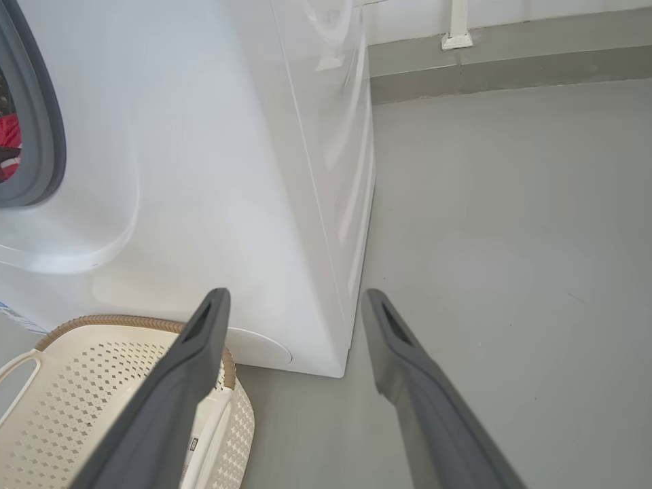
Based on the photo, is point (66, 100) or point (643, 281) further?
point (643, 281)

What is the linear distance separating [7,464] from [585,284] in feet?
2.321

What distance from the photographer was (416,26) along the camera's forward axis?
0.820 meters

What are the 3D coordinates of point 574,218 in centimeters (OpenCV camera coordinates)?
(35.5, -3.8, 51.2)

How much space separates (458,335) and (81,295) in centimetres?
45.4

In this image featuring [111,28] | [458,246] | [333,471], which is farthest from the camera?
[458,246]

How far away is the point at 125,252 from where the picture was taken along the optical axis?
0.870 feet

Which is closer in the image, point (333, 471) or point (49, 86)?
point (49, 86)

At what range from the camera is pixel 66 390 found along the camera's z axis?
1.239 ft

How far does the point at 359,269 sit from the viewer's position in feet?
1.518

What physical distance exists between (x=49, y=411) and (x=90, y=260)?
0.735 feet

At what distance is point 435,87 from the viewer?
2.500 feet

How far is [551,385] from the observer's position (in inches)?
14.69

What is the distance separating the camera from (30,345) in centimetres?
52.0

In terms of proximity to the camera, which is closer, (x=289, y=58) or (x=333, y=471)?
(x=289, y=58)

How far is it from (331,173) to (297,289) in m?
0.100

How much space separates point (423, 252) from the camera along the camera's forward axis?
51.4 cm

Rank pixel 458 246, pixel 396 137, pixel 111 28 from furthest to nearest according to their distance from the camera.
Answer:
pixel 396 137, pixel 458 246, pixel 111 28

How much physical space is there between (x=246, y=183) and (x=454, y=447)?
0.160m

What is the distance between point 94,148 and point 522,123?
72.5 centimetres

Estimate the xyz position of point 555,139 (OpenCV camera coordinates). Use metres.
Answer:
(0.405, -0.186, 0.628)

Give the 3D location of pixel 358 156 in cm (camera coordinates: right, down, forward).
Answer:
(3.9, -10.8, 41.4)

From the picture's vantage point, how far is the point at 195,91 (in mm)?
147
